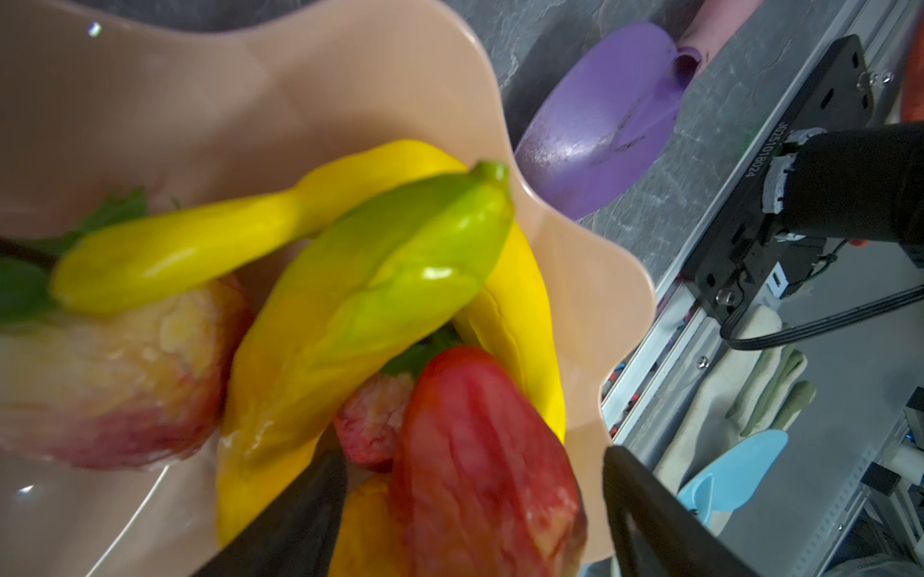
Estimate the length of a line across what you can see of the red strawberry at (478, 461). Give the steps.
Physical span ≈ 4.7 cm
Edge pixels: (395, 461), (569, 461)
Span in the image = 569 − 395 = 174 px
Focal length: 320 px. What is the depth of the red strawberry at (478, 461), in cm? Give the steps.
Depth = focal length × physical span ÷ span in the image = 320 × 4.7 ÷ 174 = 8.6 cm
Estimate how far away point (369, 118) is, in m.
0.081
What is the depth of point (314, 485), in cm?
7.9
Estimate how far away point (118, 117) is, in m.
0.070
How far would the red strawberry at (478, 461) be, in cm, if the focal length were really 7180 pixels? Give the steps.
Depth = focal length × physical span ÷ span in the image = 7180 × 4.7 ÷ 174 = 193.9 cm
